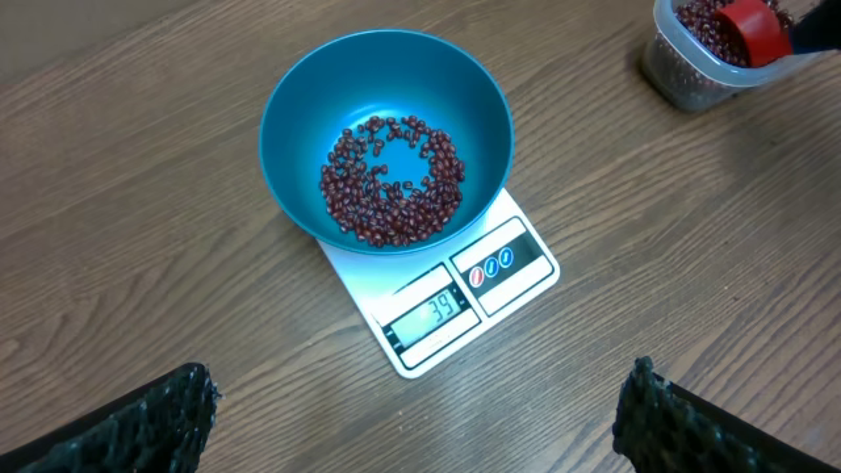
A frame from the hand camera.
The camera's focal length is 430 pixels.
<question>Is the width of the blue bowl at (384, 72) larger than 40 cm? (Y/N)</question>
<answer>N</answer>
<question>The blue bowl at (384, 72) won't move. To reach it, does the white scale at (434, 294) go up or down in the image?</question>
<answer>up</answer>
